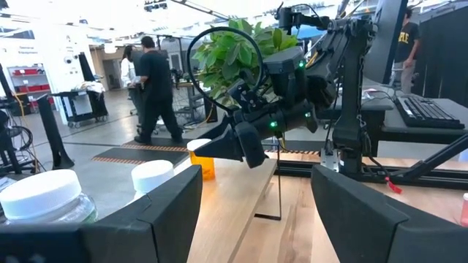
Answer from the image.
### Suppose the small yellow vial at [197, 145] and the white cap at [153, 172] were shifted, keeping their distances from the camera, so it looked straight through both. Which would be in front, the white cap at [153, 172] or the small yellow vial at [197, 145]?
the white cap

### Is the claim 'the white cap at [153, 172] is nearer the camera than the small yellow vial at [197, 145]' false?
no

